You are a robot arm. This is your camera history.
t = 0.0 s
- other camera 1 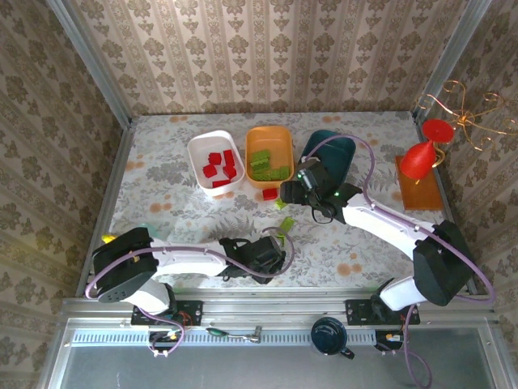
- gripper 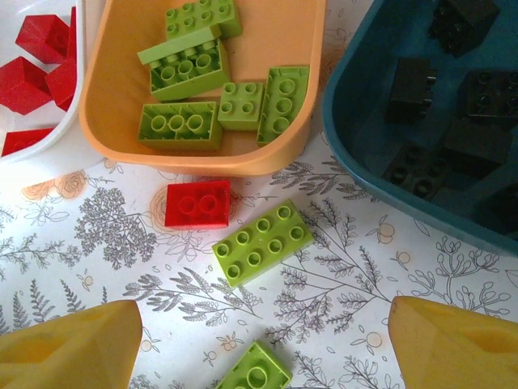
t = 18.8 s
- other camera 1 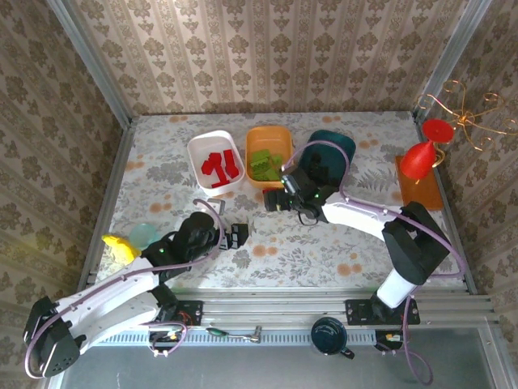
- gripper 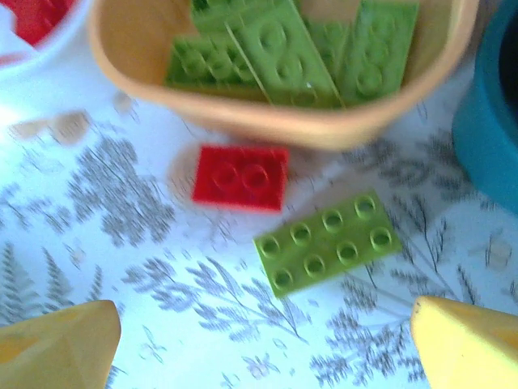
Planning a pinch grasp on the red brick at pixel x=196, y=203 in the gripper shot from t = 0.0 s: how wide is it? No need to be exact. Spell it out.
thirty-three millimetres

